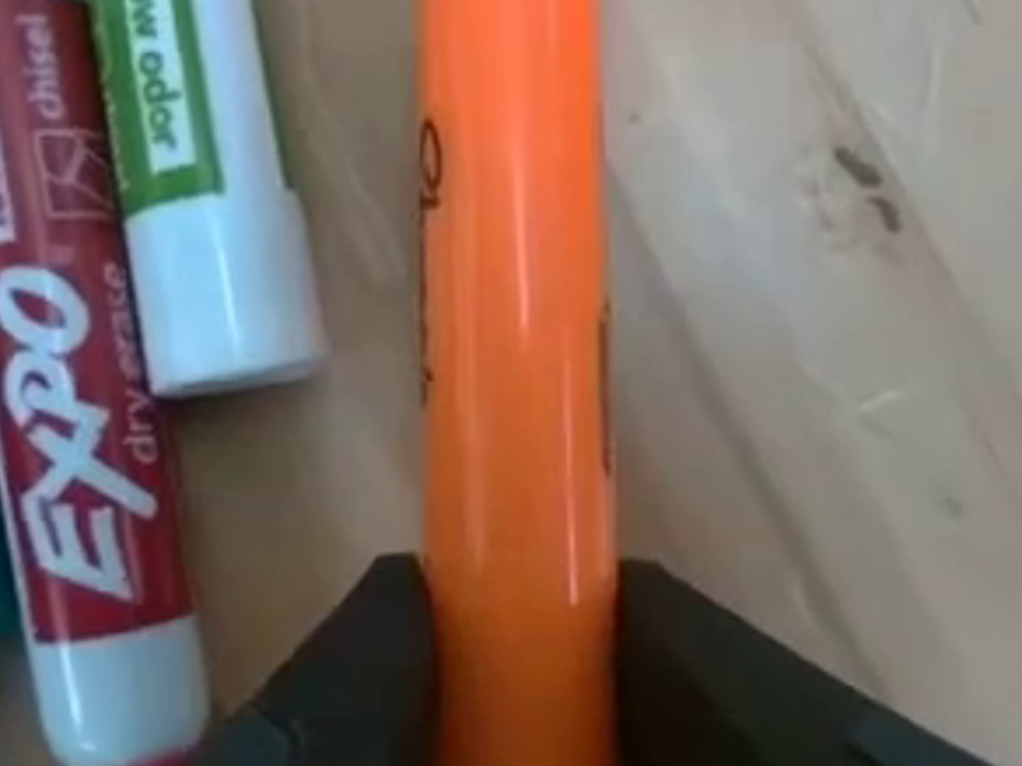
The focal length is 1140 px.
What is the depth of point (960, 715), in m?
0.118
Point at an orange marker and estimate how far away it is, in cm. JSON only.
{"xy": [519, 540], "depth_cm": 9.3}
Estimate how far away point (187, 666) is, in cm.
11.2
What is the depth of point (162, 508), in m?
0.113
